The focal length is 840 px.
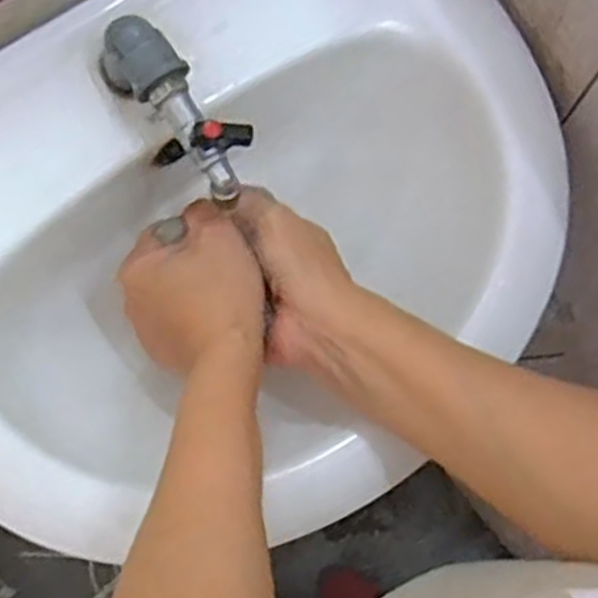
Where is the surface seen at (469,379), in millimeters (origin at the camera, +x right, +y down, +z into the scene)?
(83, 39, 414)

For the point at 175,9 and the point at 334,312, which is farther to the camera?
the point at 175,9

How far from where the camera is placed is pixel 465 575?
44.9 cm

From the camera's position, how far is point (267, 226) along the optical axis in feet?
1.593

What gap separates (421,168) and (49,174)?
0.229 meters

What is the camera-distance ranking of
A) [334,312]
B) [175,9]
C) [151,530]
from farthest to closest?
[175,9] → [334,312] → [151,530]

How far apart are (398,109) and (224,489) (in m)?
0.276

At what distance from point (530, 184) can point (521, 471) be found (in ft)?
0.697

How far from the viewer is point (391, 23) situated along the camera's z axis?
52.9 centimetres

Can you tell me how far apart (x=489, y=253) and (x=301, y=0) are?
19.4 centimetres

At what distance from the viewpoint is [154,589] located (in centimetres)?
33.2

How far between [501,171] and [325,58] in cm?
13.0

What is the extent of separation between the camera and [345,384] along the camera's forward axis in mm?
463

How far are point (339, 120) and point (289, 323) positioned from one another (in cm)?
14.8

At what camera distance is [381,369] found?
0.442 m

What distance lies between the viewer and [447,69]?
1.742 ft

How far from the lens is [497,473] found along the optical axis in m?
0.398

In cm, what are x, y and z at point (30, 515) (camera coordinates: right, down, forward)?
(-14.9, 12.0, 45.8)

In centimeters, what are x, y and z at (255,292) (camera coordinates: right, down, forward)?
(-2.5, -0.4, 47.5)

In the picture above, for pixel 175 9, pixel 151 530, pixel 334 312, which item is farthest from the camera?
pixel 175 9

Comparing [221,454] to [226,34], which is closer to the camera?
[221,454]

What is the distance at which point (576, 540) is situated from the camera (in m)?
0.375

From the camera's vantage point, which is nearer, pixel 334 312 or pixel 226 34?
pixel 334 312
